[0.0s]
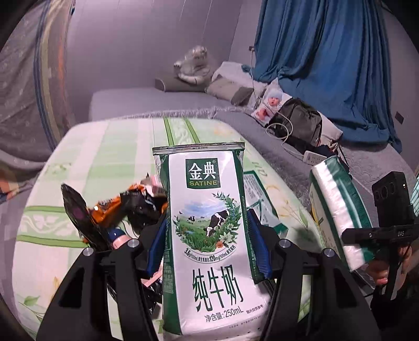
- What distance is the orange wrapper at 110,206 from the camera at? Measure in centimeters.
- 23.6 cm
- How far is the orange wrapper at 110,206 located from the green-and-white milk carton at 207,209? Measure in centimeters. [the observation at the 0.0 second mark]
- 21.8 cm
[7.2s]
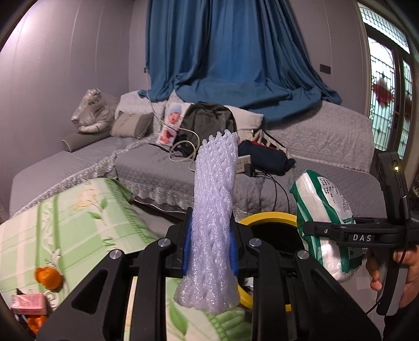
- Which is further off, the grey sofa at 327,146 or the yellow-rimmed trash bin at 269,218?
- the grey sofa
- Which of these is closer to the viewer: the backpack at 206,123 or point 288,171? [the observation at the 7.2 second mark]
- point 288,171
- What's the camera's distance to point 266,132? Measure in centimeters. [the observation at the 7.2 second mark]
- 114.3 cm
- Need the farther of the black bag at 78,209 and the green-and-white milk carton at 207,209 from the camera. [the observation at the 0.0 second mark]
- the black bag
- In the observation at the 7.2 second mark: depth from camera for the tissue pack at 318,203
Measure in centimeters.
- 16.9 cm
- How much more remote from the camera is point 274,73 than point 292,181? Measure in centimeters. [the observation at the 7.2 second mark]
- 41.8 cm
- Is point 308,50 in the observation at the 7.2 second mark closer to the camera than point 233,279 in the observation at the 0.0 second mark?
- no
